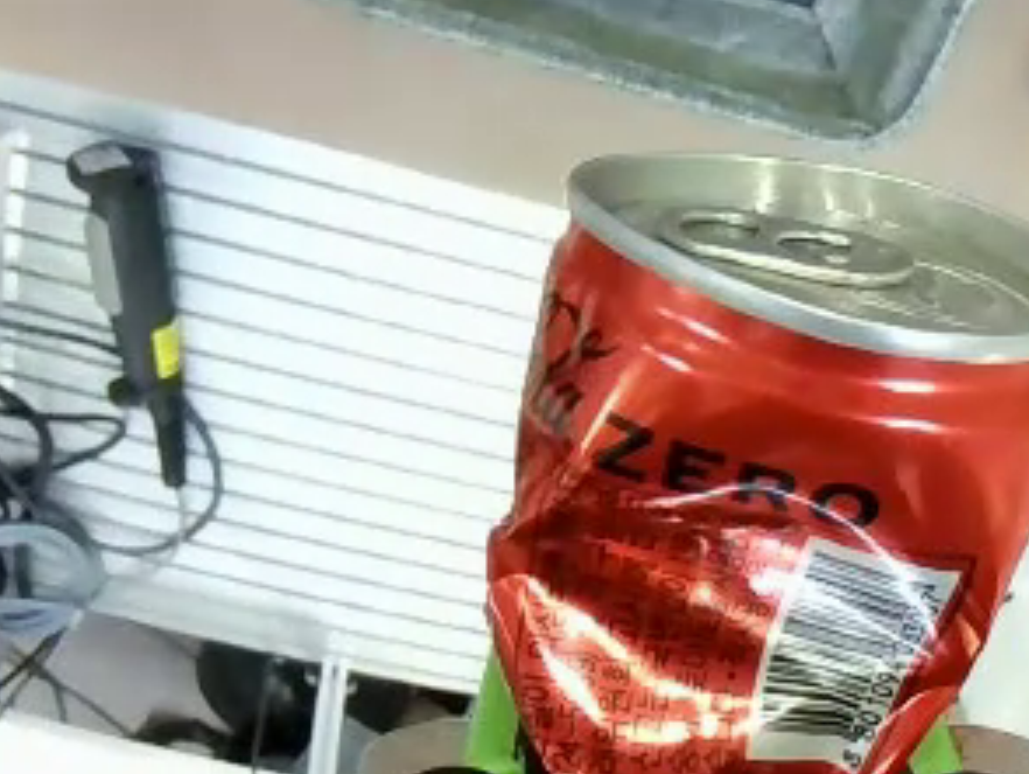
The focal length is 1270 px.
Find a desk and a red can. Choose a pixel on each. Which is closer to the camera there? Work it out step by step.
Desk: at (211, 78), depth ≈ 56.5 cm
Red can: at (768, 604), depth ≈ 10.6 cm
Compare the depths: 10.6 < 56.5
Answer: red can
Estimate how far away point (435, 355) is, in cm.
83.1
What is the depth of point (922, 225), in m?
0.13
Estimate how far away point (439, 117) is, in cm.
59.7
